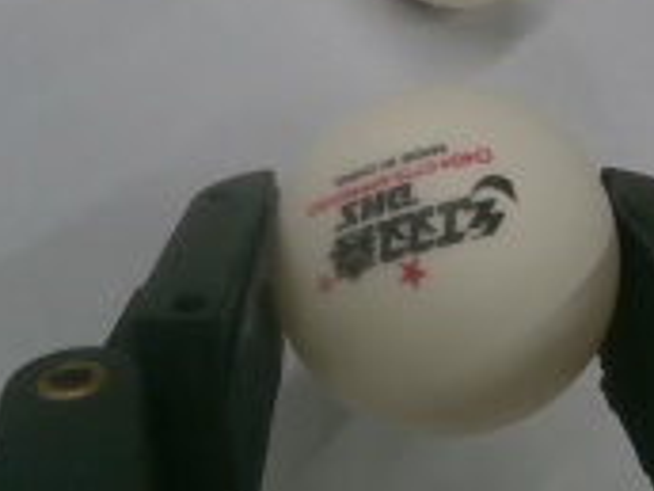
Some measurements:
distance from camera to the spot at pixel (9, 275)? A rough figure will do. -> 13 cm.
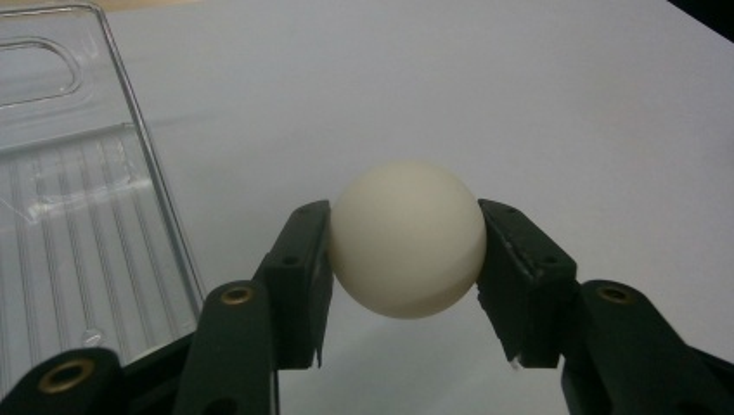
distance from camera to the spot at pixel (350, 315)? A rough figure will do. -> 19 cm.
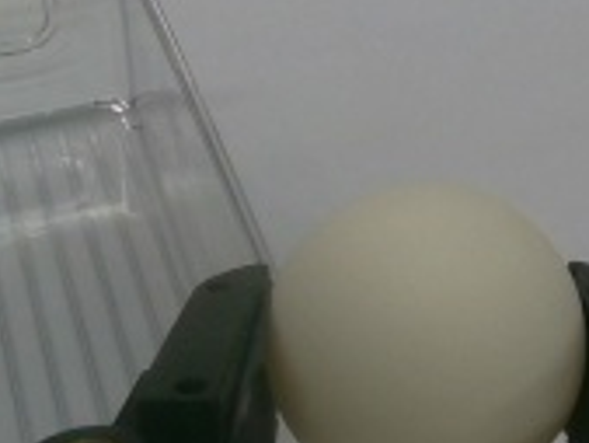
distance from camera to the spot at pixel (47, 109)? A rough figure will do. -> 27 cm.
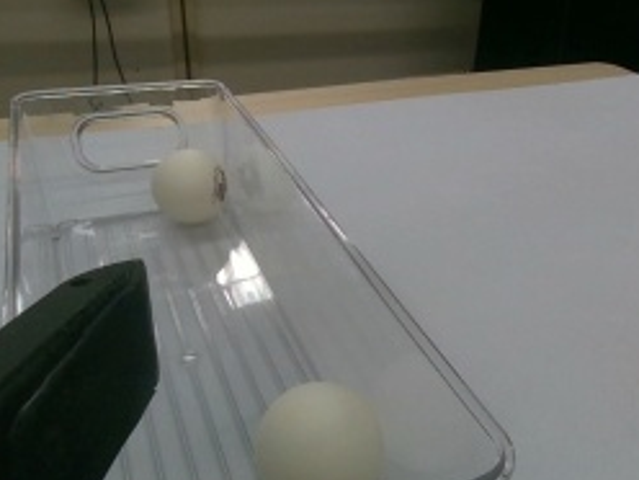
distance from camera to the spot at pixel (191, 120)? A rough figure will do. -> 31 cm.
